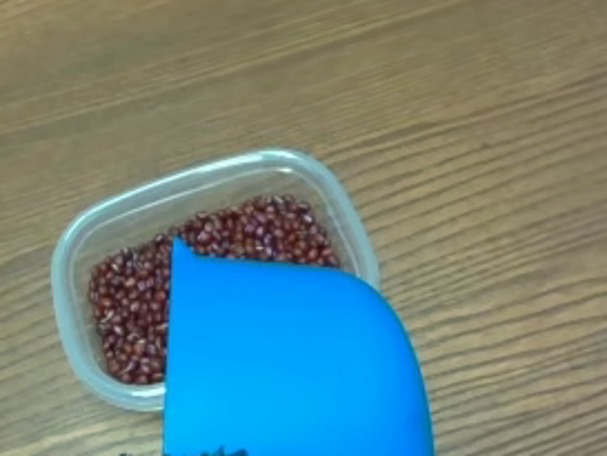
From the lens, the spot at column 505, row 294 is about 43.9cm away.
In the depth comparison of the spot at column 72, row 38 and the spot at column 276, row 377, the closer one is the spot at column 276, row 377.
The spot at column 141, row 430 sits 39.5cm from the camera.
Compared with the spot at column 263, row 399, the spot at column 125, row 163 is farther from the lens by 37.5cm.
The camera sees the spot at column 599, row 239 at a depth of 45.6cm.
